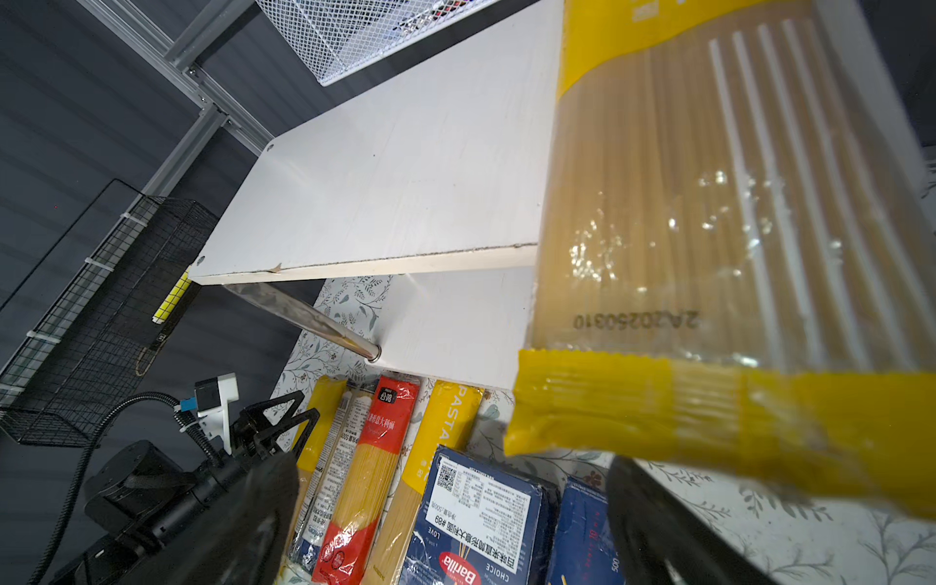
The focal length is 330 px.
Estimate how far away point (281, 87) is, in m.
0.622
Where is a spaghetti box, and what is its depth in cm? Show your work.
Pixel: (485, 518)
Endpoints: (417, 514), (549, 552)
Size in the image = sqrt((549 - 417)^2 + (552 - 514)^2) = 137 px
Actual size: about 15.0 cm
Depth = focal length * actual size / size in the image = 330 * 15.0 / 137 = 36.1 cm
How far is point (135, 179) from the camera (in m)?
0.604
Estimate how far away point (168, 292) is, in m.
0.531
